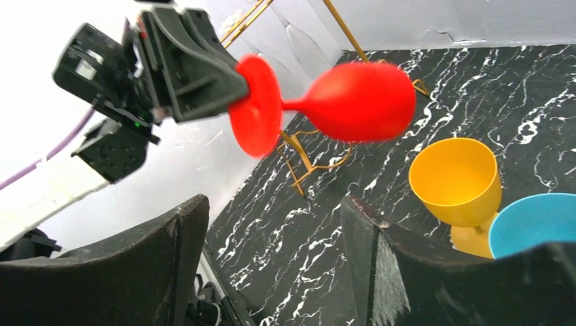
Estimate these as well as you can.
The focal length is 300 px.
1. I want a half-size crop that includes the yellow goblet. Which half do I discard, right or left?
left
2. With pixel x growing to the right, is the gripper's x-coordinate smaller or larger than the yellow goblet's in the camera image?
smaller
